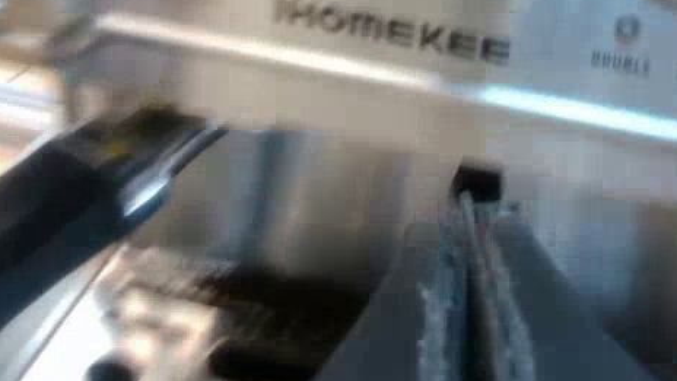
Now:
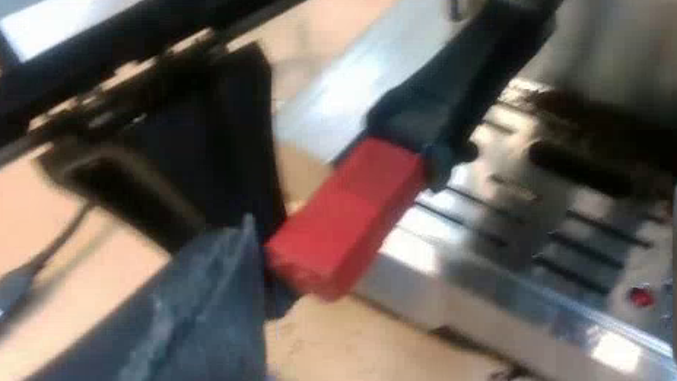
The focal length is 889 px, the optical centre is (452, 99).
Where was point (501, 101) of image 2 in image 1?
[165, 292]
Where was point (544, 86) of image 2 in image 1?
[224, 264]
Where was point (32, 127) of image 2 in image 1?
out of view
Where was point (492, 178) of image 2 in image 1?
out of view
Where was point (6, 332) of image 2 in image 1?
out of view
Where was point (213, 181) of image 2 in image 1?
out of view
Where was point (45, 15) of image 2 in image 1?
out of view
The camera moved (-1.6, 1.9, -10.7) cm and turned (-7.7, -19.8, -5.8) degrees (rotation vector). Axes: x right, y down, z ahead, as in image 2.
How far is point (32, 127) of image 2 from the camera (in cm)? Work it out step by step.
In image 1: out of view, so can't triangulate
Depth ≈ 22.0 cm
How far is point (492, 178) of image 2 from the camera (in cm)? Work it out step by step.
In image 1: out of view, so can't triangulate
Depth ≈ 43.7 cm
